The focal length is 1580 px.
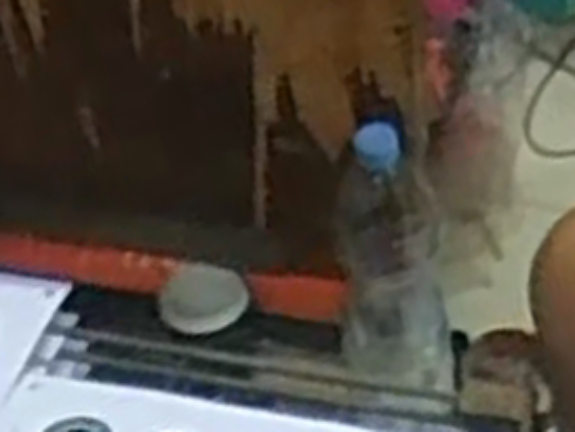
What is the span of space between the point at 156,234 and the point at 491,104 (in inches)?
18.15

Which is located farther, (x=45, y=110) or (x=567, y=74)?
(x=567, y=74)

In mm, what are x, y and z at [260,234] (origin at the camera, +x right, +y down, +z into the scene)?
(-23, 16, 1333)

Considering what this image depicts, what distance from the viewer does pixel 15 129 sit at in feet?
4.483

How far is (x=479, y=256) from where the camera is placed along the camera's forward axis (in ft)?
4.988

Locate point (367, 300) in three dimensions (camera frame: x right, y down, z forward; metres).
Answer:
(0.063, 0.067, 1.245)

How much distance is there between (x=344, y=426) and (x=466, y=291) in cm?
65.6

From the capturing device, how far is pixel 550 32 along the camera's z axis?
1.738 m

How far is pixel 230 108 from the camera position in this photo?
4.647 ft

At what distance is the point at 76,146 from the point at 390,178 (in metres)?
0.332

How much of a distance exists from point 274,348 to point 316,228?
0.138m

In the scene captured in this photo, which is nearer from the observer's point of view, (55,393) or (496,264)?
(55,393)

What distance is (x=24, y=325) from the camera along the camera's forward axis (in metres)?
0.957

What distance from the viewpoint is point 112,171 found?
1413 mm

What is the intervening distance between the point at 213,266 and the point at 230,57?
0.188 m

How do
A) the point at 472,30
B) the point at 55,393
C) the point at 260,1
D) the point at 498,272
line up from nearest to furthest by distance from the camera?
the point at 55,393 < the point at 260,1 < the point at 498,272 < the point at 472,30

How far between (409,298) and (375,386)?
98 millimetres

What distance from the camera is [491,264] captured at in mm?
1520

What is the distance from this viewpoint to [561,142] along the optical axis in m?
1.665

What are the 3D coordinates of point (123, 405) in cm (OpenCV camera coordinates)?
(-9.4, 10.9, 91.0)

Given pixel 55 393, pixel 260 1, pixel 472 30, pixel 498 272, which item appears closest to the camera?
pixel 55 393

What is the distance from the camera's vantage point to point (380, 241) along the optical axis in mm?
1228

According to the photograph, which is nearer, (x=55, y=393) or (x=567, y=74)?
(x=55, y=393)
